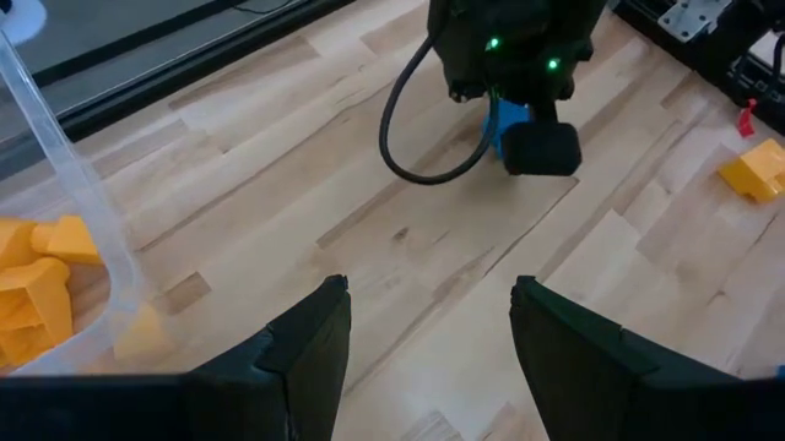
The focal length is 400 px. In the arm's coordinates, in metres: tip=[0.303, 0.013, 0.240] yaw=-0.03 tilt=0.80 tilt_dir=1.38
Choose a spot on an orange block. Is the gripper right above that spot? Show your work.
Orange block: pixel (37, 320)
Going straight down, the gripper lands at: (359, 372)
Gap right in the image ≈ -0.236 m
Gap up in the image ≈ 0.029 m
Image right, in the arm's axes = (cos(yaw), sin(yaw)) = (cos(-0.03), sin(-0.03)) = (1.000, -0.030)
Image up, in the arm's axes = (-sin(yaw), cos(yaw)) = (0.030, 1.000)
Move = gap right × image right + gap up × image up = -0.236 × (1.000, -0.030) + 0.029 × (0.030, 1.000) = (-0.235, 0.036) m
New position = tip + move = (0.303, 0.013) + (-0.235, 0.036) = (0.068, 0.049) m
Length of the move = √((-0.235)² + 0.036²) = 0.238 m
Lined up (within 0.02 m)? 0.238 ≥ 0.02, so no
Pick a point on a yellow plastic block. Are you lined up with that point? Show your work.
Yellow plastic block: pixel (61, 240)
Going straight down, the gripper lands at: (359, 372)
Gap right in the image ≈ -0.243 m
Gap up in the image ≈ 0.093 m
Image right, in the arm's axes = (cos(yaw), sin(yaw)) = (cos(-0.03), sin(-0.03)) = (1.000, -0.030)
Image up, in the arm's axes = (-sin(yaw), cos(yaw)) = (0.030, 1.000)
Move = gap right × image right + gap up × image up = -0.243 × (1.000, -0.030) + 0.093 × (0.030, 1.000) = (-0.240, 0.100) m
New position = tip + move = (0.303, 0.013) + (-0.240, 0.100) = (0.063, 0.113) m
Length of the move = √((-0.240)² + 0.100²) = 0.260 m
Lined up (within 0.02 m)? 0.260 ≥ 0.02, so no
